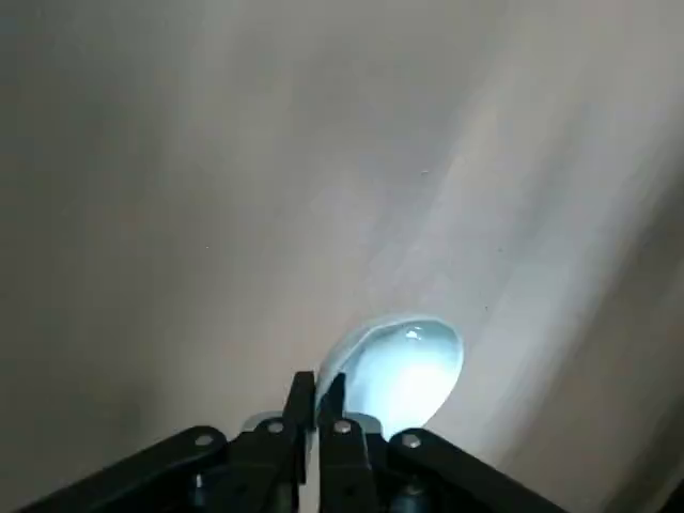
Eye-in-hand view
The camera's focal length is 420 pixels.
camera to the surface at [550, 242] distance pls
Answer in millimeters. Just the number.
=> 419
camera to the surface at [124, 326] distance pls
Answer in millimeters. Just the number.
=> 266
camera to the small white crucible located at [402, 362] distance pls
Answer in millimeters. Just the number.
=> 152
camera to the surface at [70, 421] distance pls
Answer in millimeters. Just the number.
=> 275
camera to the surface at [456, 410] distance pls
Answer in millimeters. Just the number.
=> 462
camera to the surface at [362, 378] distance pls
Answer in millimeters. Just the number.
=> 153
